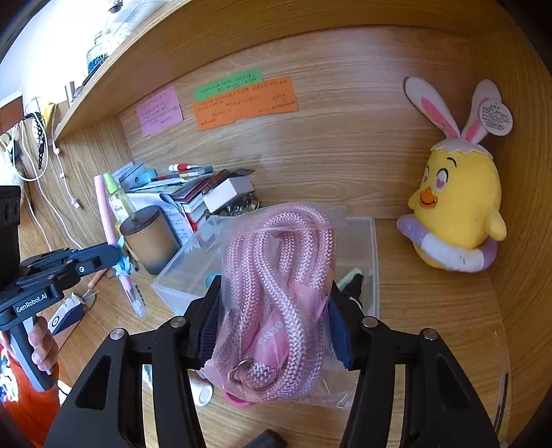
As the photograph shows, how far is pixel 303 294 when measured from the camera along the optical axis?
0.092 meters

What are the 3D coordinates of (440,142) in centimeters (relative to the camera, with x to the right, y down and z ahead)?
(23.0, -11.8, 20.6)

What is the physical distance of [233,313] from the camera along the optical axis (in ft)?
0.314

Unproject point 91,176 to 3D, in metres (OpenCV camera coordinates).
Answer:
(-0.440, -0.129, 0.370)

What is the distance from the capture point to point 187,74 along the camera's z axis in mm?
312

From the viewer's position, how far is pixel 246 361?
0.084 meters

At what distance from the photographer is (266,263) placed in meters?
0.106

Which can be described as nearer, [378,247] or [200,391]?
[200,391]

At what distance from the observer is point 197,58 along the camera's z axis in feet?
0.786

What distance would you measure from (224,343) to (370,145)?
33.8 cm

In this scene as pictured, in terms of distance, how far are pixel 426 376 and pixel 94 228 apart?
1.967ft

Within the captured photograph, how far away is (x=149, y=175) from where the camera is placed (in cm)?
46.2

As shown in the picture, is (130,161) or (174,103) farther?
(130,161)

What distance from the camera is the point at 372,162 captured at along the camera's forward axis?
0.318 meters

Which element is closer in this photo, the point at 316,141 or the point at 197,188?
the point at 316,141

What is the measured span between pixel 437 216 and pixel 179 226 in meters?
0.431

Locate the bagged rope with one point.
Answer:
(276, 293)

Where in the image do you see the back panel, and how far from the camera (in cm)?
(311, 152), 34.6 cm

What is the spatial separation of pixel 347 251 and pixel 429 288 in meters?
0.136
